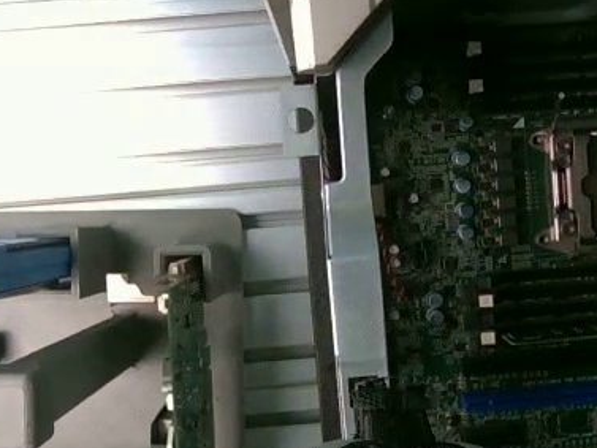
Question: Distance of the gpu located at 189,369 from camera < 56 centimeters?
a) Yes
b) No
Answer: a

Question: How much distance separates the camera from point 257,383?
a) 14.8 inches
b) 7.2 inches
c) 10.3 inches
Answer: a

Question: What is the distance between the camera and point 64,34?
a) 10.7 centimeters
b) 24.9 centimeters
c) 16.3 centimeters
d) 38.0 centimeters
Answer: d

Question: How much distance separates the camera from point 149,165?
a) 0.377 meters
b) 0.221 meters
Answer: a

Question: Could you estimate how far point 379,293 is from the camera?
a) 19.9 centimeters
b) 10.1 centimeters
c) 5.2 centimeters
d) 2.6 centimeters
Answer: a

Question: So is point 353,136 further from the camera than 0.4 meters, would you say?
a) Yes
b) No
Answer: b

